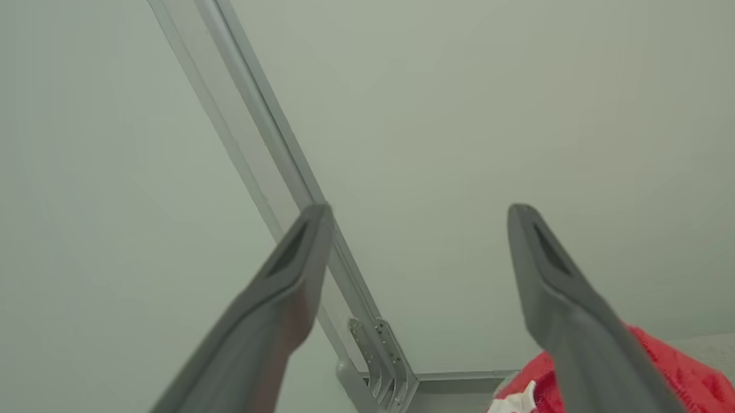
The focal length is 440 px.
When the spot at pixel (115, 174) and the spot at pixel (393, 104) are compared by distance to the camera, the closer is the spot at pixel (115, 174).
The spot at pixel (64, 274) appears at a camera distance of 48 centimetres.
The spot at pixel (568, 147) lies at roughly 58 centimetres from the camera.
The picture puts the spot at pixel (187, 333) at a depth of 57 centimetres.
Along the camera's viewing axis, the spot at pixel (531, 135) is 59 centimetres out.
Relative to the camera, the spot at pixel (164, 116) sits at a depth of 60 centimetres.
